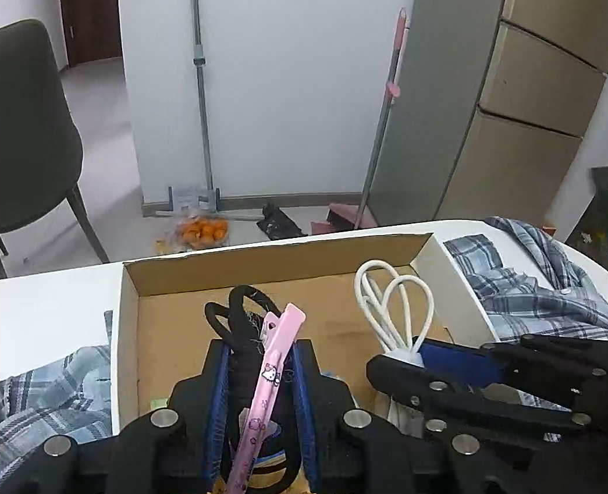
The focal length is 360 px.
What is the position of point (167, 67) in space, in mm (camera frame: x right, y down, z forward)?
(-419, -581, 983)

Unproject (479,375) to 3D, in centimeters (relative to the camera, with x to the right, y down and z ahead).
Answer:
(8.7, 6.1, 15.1)

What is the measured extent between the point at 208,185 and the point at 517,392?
1.29 meters

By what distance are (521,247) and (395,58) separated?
67.5cm

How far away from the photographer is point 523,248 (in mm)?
375

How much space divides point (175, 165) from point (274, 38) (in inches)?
23.41

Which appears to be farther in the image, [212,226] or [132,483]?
[212,226]

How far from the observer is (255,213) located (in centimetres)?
147.0

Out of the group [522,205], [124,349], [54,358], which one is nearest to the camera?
[124,349]

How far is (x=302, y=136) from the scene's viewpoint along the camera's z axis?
1294 mm

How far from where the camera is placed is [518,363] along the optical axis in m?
0.15

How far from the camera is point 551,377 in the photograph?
0.423 ft

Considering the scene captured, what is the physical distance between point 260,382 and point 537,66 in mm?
1002

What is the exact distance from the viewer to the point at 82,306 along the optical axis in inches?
9.40

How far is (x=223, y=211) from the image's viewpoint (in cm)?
144.2

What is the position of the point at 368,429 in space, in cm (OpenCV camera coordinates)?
(1.6, 4.2, 7.4)

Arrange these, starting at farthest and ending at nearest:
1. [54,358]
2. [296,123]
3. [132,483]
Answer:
[296,123] → [54,358] → [132,483]

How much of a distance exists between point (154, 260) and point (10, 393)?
0.14m

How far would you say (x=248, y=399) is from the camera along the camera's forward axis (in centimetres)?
10.4

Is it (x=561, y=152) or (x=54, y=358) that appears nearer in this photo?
(x=54, y=358)

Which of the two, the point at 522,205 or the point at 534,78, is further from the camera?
the point at 522,205

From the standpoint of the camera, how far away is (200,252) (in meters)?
0.23

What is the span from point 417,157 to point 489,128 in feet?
1.10
